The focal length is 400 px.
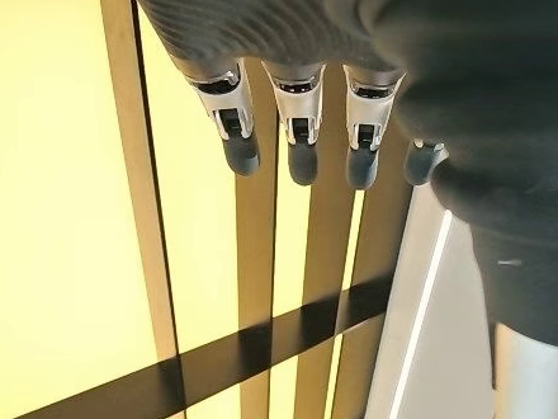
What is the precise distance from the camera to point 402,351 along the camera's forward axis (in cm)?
94.0

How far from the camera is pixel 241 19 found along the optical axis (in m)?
0.086

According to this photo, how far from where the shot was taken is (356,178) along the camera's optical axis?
180 millimetres

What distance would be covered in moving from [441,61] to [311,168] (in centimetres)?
12.6

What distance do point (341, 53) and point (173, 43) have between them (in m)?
0.039

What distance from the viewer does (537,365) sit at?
0.061m

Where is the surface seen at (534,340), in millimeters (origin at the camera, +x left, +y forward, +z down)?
(-42, 59, 21)

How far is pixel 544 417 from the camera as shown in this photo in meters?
0.064

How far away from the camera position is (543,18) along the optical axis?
0.042 meters

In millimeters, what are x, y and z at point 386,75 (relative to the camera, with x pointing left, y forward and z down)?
(-35, 131, -42)

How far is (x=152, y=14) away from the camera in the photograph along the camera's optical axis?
90 mm

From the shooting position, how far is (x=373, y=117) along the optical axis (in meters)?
0.152

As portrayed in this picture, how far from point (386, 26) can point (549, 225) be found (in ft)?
0.114

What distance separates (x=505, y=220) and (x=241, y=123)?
4.58 inches

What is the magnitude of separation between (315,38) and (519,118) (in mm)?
50

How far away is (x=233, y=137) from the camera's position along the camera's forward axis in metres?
0.162

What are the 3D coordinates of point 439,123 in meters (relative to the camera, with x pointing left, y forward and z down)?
(-0.023, 0.058, -0.012)
